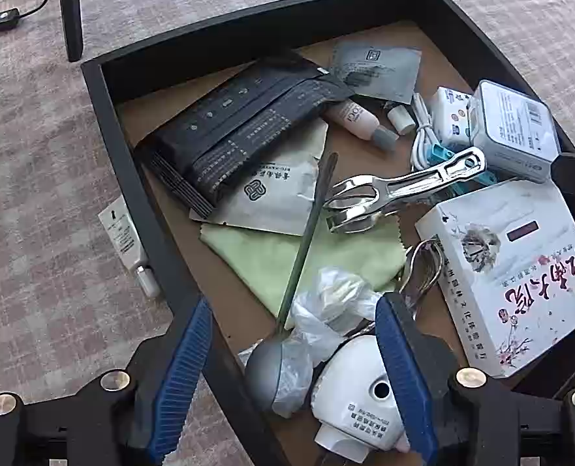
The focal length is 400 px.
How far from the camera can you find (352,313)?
0.221m

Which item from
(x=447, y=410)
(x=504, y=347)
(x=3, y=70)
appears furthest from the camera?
(x=3, y=70)

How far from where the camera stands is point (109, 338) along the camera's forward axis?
0.701 ft

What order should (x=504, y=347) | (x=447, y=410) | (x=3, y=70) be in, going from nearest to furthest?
(x=447, y=410), (x=504, y=347), (x=3, y=70)

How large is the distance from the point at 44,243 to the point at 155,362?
0.620 ft

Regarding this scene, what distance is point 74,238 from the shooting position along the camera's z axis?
0.230m

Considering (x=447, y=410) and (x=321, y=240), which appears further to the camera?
(x=321, y=240)

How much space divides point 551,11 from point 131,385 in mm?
640

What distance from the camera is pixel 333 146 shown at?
0.269 meters

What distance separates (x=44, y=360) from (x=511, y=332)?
278 mm

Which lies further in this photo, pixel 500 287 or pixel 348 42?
pixel 348 42

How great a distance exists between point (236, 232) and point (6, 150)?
0.613ft

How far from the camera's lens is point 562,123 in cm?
34.4

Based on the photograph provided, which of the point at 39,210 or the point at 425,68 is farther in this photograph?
the point at 425,68

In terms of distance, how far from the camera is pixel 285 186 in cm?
23.8

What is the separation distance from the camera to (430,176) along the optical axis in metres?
0.235

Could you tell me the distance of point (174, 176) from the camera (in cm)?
23.5

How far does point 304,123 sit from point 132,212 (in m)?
0.123

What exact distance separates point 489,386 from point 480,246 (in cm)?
17.0

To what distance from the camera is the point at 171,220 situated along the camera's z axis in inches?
9.52

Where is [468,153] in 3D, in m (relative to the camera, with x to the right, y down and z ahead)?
(0.113, -0.048, 0.230)

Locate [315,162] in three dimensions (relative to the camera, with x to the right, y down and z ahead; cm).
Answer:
(1.7, -4.4, 24.7)

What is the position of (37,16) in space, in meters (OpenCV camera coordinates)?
(-0.240, -0.197, 0.285)
